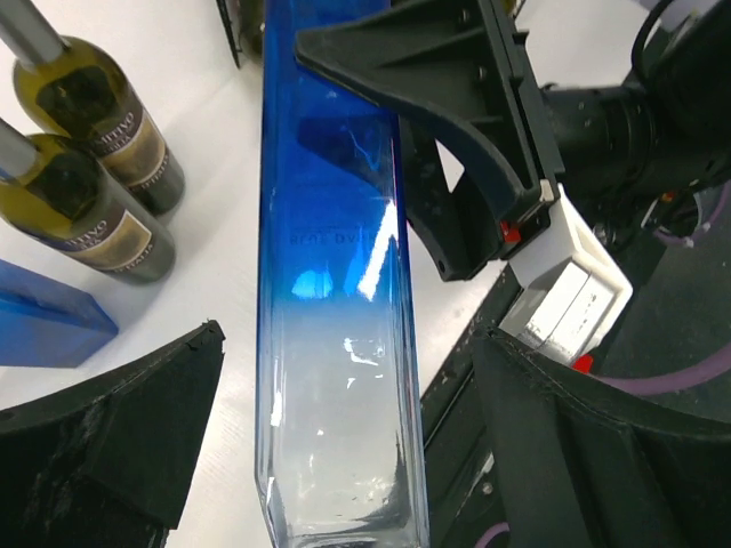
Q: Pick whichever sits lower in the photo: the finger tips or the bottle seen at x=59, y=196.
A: The finger tips.
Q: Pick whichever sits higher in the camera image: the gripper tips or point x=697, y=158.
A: Point x=697, y=158.
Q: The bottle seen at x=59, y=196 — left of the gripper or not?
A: Yes.
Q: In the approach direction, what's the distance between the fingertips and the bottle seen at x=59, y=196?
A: Approx. 0.147 m.
